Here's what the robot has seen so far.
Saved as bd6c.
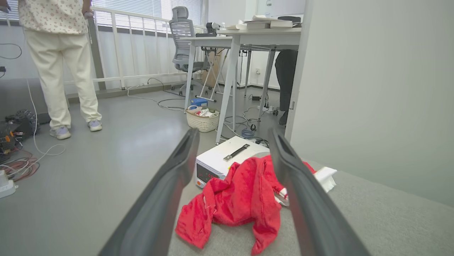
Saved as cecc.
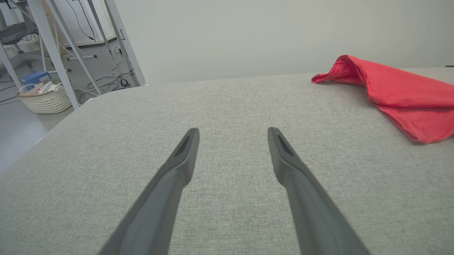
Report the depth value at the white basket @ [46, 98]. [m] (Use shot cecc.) 1.002 m.
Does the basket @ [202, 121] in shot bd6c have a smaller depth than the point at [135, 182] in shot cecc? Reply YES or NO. NO.
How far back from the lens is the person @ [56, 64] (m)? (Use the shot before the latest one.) 1.107 m.
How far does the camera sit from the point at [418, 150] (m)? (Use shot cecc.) 0.199 m.
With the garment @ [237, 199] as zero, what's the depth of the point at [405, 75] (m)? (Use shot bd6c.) 0.191 m.
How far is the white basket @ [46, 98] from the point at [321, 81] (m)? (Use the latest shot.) 1.445 m.
